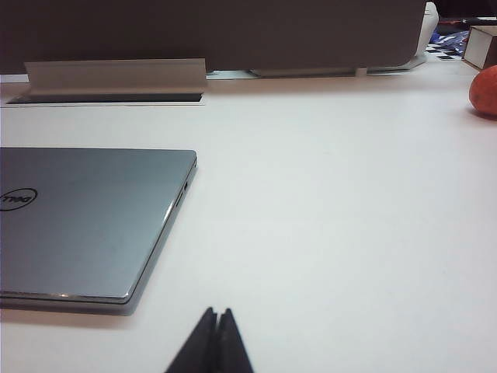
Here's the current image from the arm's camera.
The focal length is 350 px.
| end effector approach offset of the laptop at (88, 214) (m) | 0.206 |
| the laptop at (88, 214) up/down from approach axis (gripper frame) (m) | 0.116 down |
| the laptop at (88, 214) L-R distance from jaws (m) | 0.150 to the left |
